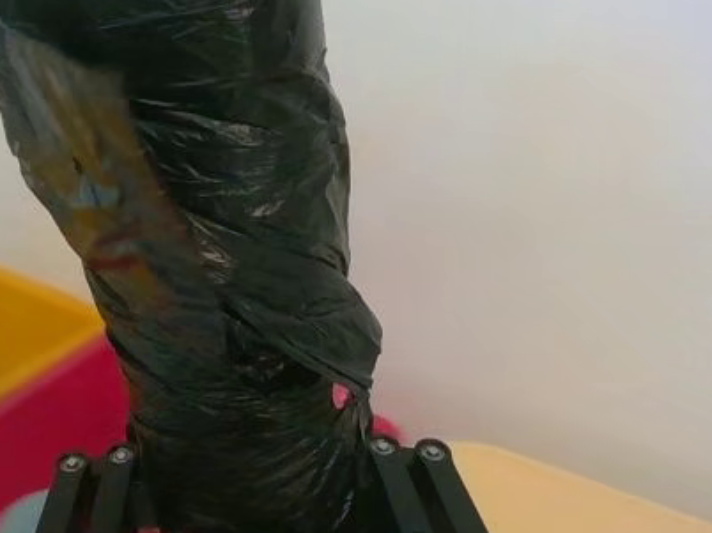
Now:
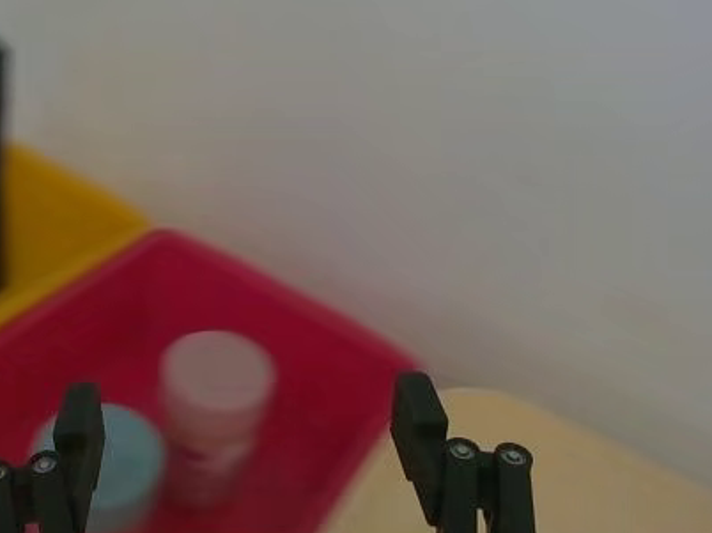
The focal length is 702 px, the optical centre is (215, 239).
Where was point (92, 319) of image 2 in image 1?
[55, 420]
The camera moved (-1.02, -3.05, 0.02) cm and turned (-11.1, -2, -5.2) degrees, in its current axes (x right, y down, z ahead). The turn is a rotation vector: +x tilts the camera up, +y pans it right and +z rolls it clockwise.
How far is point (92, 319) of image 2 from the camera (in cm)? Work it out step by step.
In image 1: (55, 420)
Lens distortion: small
With the camera's turn undone = (55, 420) rotated by (11.1, 2, 5.2) degrees = (76, 266)
Shift in y = 266 - 319 = -53 px
Pixels from centre = 266 - 239 = 27 px
Depth = (focal length · move down - pixels from centre · move ahead) / shift = (702 · (-3.05) - 27 · 0.02) / (-53) = (-2141.1 - 0.54) / (-53) = -2141.64 / (-53) = 40.4 cm
